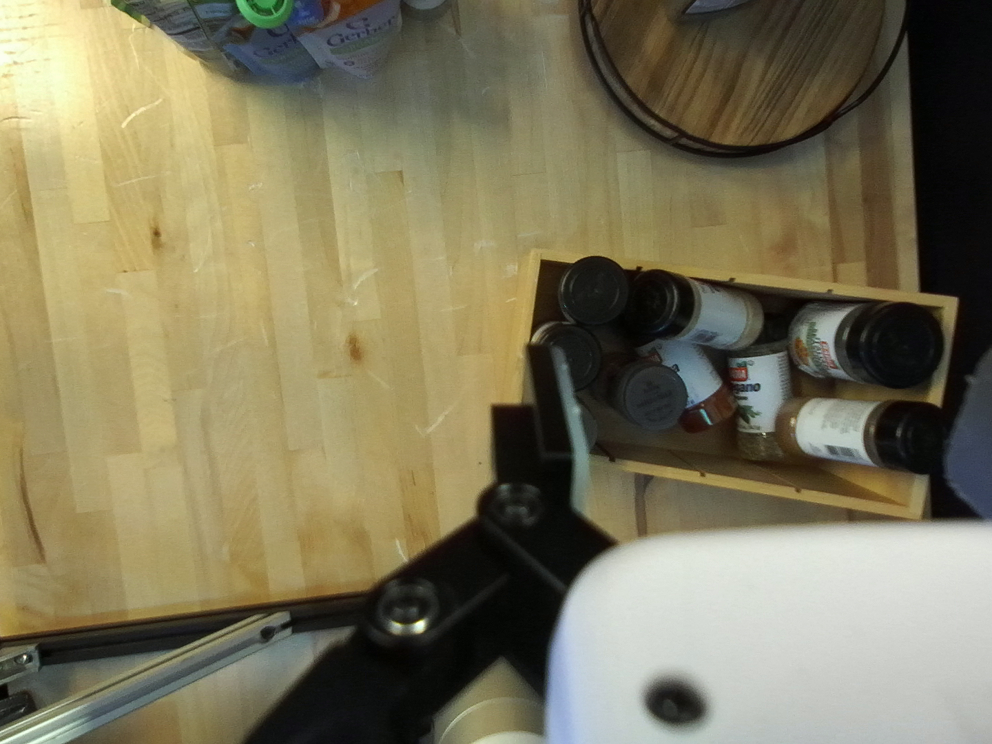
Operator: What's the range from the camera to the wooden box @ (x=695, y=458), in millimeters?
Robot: 552 mm or so.
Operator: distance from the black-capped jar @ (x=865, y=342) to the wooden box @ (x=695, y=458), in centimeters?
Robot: Estimated: 15.2 cm.
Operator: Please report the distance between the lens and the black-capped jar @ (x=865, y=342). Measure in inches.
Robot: It's 17.9 in away.
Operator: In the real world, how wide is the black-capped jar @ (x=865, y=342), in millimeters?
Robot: Looks like 52 mm.
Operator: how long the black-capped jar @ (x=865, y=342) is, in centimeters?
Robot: 10.0 cm or so.
